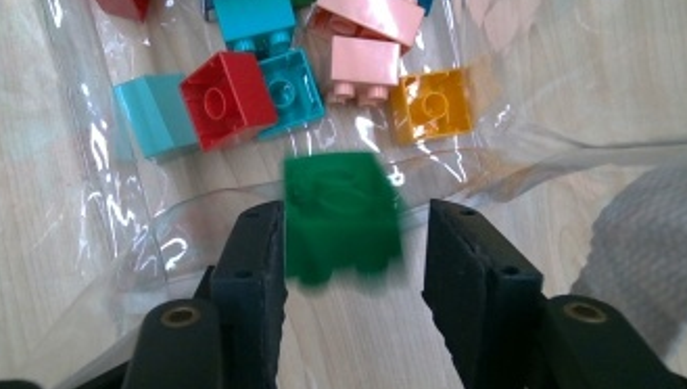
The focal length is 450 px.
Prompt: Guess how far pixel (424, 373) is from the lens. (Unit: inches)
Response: around 9.6 in

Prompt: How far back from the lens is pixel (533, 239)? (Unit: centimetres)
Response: around 26.0 cm

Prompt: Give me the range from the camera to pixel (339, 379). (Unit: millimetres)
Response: around 232 mm

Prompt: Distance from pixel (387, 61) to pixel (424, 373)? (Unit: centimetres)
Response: around 16.1 cm

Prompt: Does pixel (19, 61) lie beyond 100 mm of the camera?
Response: yes

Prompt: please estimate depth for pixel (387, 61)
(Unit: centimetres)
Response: around 20.6 cm

